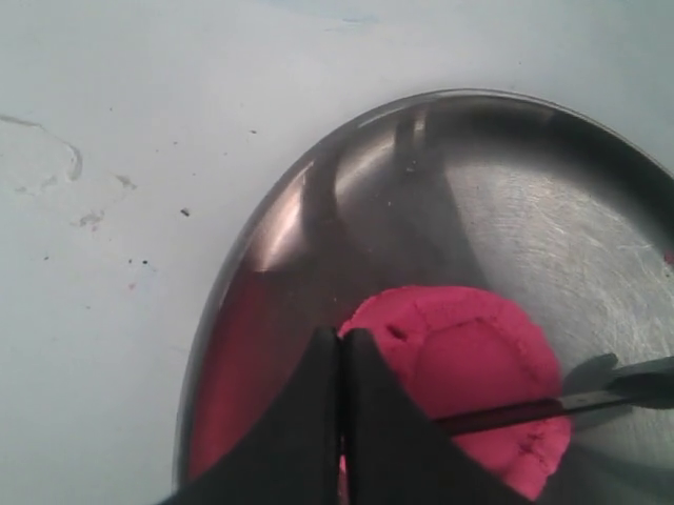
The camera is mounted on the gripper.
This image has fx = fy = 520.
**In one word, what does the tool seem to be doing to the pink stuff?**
Cutting

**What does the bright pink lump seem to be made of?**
It seems to be made of a soft, dough-like material.

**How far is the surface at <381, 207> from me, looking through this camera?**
Around 0.191 metres

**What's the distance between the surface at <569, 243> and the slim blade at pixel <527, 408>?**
Around 0.101 metres

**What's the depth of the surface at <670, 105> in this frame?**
Around 0.287 metres

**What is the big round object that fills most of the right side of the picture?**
A shallow metal bowl or dish

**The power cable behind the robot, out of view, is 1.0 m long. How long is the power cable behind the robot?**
The power cable behind the robot is 1.0 m long.

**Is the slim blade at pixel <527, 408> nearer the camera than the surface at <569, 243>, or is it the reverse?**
The slim blade at pixel <527, 408>

